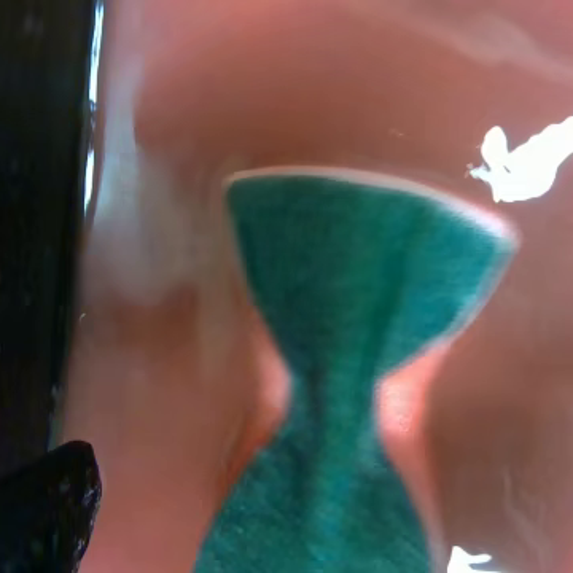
The arm's lateral step to align the jaws with the green sponge near <374, 265> is 6 mm right.
The green sponge near <374, 265> lies ahead of the gripper tips, along the gripper axis, by 32 mm.
To bring the jaws onto the green sponge near <374, 265> vertically in the wrist view, the gripper should travel 27 mm up.
